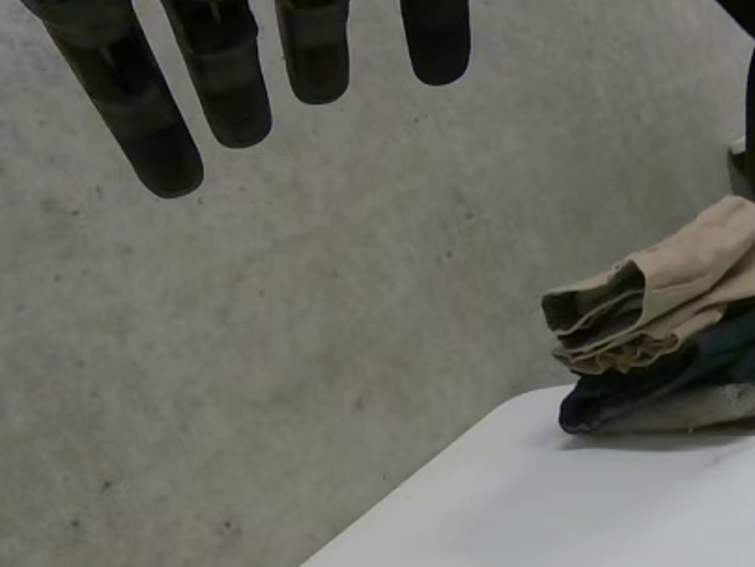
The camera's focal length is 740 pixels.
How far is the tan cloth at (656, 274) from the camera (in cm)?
56.7
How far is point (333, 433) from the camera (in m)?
0.793
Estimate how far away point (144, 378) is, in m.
0.657
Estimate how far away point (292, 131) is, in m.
0.814
